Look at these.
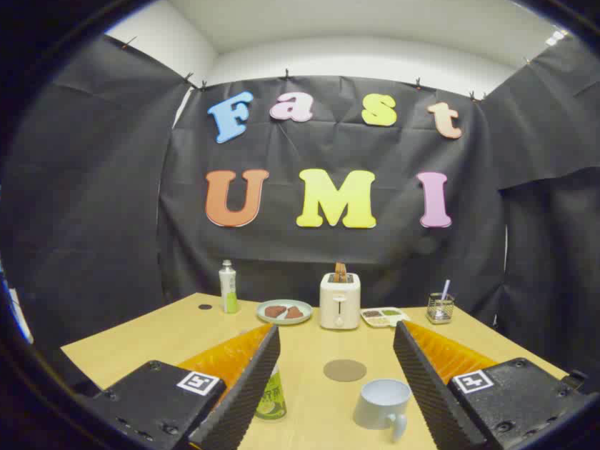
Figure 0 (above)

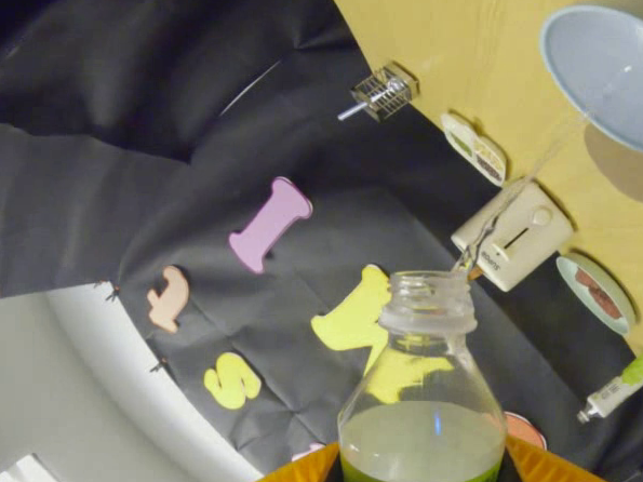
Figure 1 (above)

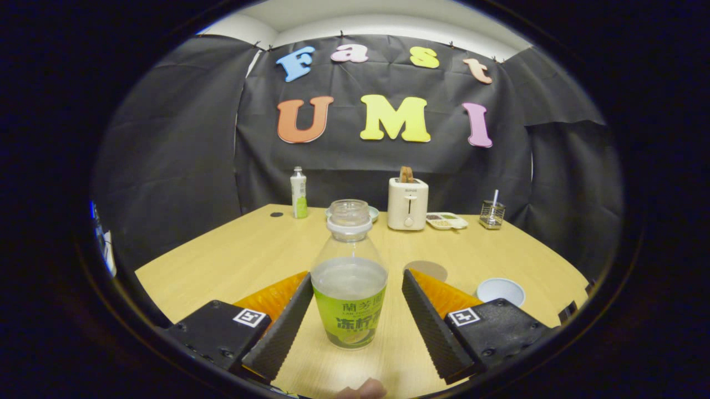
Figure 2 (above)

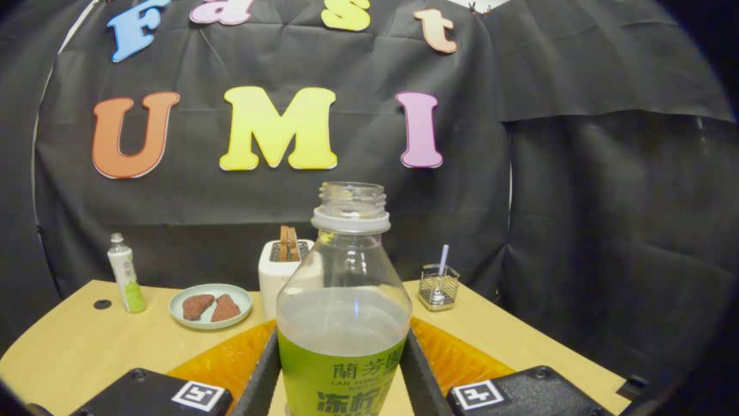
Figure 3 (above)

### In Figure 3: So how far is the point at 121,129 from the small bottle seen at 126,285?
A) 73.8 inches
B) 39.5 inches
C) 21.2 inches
C

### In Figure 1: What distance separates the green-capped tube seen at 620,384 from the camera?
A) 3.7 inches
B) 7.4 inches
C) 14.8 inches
C

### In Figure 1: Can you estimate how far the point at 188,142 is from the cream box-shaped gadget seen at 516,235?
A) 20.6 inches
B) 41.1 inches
B

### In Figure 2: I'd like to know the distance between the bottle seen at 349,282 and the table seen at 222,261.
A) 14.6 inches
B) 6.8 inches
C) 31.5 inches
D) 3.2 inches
A

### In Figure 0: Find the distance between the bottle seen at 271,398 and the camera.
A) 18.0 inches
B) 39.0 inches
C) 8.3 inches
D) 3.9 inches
C

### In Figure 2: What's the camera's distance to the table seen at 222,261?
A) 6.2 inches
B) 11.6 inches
B

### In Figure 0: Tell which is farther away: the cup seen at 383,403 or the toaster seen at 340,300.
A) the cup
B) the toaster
B

